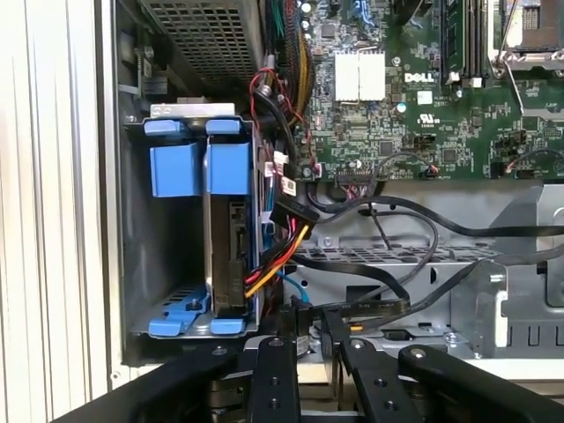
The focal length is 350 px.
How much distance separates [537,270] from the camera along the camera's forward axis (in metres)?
0.238

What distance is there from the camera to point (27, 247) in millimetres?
340

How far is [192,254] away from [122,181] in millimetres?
136

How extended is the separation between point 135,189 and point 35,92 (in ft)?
0.770

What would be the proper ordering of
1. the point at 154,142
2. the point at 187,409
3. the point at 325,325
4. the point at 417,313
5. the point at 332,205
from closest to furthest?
the point at 187,409 < the point at 325,325 < the point at 154,142 < the point at 417,313 < the point at 332,205

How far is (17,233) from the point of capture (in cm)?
34.0

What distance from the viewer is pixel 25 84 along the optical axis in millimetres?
335

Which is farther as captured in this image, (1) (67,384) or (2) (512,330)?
(1) (67,384)

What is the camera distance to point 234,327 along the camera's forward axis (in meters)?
0.177

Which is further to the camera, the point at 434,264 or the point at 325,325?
the point at 434,264

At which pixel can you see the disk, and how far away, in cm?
[226, 238], 18.7 cm

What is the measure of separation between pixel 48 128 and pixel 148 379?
1.115ft

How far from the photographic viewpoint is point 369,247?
32.0 cm

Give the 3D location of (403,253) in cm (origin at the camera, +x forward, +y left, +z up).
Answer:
(27.7, -9.7, -3.0)

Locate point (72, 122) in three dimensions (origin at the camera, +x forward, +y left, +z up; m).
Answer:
(0.337, 0.203, 0.092)

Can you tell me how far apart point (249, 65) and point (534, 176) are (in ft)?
0.891

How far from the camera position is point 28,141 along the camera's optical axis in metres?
0.337

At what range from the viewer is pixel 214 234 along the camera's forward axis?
0.615 feet
